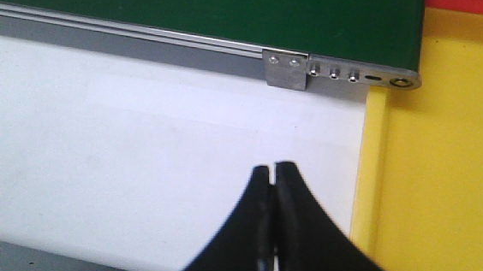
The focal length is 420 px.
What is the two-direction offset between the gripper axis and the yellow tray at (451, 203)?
right: 13.2cm and down: 12.5cm
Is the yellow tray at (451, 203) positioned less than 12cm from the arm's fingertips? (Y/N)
N
